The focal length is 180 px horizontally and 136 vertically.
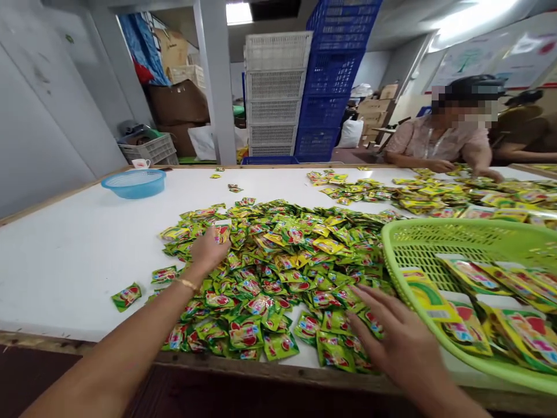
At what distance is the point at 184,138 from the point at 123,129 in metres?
0.658

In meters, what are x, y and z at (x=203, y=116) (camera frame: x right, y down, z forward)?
(-0.880, -1.423, 2.004)

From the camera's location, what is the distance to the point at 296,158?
2397mm

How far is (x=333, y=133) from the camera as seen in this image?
229.2cm

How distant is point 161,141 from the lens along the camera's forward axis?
1.679 meters

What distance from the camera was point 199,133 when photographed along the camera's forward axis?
1.984 metres

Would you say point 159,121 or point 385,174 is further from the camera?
point 159,121

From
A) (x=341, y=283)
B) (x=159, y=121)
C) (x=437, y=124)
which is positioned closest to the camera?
(x=341, y=283)

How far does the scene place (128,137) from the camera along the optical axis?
1.549 metres

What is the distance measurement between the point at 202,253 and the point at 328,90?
2265 mm

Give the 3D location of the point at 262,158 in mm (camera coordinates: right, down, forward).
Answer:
(-230, -869, 2379)

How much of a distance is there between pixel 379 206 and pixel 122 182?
1.139 meters

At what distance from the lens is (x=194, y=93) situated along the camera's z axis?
1882 millimetres

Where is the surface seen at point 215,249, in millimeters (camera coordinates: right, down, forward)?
(-136, 118, 375)

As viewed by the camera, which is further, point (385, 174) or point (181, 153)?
point (181, 153)

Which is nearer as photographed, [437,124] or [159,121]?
[437,124]

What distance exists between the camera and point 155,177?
82.0cm

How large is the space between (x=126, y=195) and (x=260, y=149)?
1.817m

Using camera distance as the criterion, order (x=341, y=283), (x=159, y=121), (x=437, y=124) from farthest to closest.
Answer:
1. (x=159, y=121)
2. (x=437, y=124)
3. (x=341, y=283)

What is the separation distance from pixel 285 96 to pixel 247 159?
3.025 ft

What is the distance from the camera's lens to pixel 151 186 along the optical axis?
2.615ft

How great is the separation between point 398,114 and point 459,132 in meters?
2.835

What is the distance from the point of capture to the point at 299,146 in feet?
7.655
